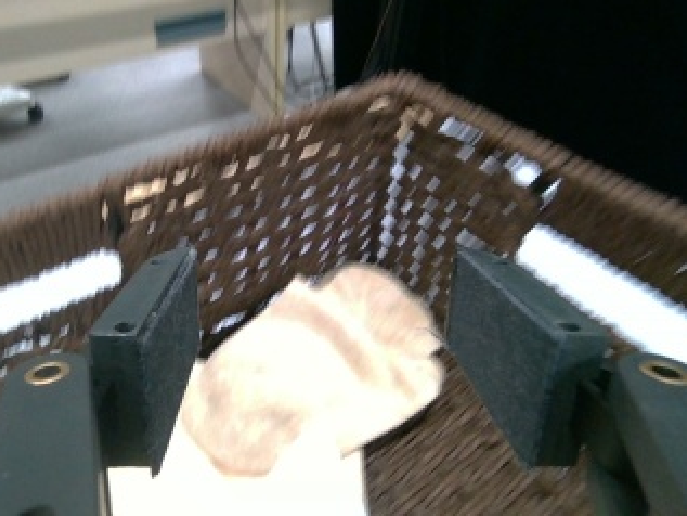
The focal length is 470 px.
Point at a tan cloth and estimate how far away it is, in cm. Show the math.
Pixel: (328, 369)
Endpoints: (265, 312), (361, 446)
Size in pixels = sqrt((361 - 265)^2 + (446 - 312)^2) = 165 px
True size: about 7.6 cm
Depth = focal length * true size / size in pixels = 470 * 7.6 / 165 = 21.6 cm
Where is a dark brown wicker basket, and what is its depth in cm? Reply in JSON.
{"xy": [289, 200], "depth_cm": 22.5}
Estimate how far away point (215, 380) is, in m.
0.210
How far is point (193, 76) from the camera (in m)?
1.961
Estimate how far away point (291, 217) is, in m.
0.231
